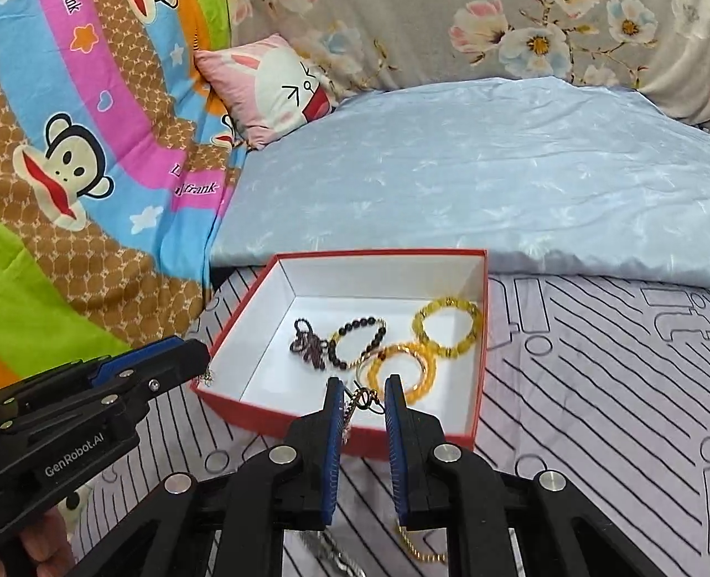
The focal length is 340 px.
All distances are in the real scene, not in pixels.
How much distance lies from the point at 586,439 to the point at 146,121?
835 millimetres

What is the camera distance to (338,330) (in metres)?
0.350

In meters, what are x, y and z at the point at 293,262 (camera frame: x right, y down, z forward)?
(-0.069, -0.029, 0.380)

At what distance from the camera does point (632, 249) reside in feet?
0.958

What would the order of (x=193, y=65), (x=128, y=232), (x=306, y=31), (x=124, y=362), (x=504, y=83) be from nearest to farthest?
(x=124, y=362) < (x=128, y=232) < (x=193, y=65) < (x=504, y=83) < (x=306, y=31)

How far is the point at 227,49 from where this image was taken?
745mm

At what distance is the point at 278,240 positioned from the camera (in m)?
0.454

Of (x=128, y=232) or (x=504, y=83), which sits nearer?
(x=128, y=232)

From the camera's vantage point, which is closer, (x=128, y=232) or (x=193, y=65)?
(x=128, y=232)

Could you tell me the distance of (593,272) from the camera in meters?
0.306

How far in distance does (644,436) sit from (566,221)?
255 millimetres

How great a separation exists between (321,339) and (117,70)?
671 millimetres

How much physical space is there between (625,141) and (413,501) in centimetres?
78.5

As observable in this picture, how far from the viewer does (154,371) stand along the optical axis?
0.419 feet

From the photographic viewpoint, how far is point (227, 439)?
0.935 ft

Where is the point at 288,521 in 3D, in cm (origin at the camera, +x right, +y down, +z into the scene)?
(-1.4, 4.8, 5.9)

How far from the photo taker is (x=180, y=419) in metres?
0.311

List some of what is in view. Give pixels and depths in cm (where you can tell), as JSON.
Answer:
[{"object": "box", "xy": [275, 416], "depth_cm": 22.8}, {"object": "watch", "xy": [340, 558], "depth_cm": 18.3}, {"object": "gold bead bracelet", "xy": [418, 546]}]
